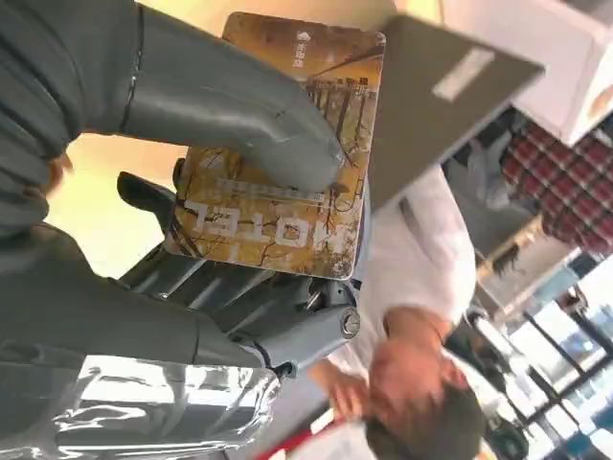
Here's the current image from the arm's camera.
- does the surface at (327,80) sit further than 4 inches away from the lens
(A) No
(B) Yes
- B
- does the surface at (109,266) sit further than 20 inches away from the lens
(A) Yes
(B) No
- A
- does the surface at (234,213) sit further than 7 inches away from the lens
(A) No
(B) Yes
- A
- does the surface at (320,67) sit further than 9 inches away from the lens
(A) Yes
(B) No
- B
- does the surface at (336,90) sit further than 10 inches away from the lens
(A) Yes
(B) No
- B
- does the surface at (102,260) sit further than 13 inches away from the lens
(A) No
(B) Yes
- B
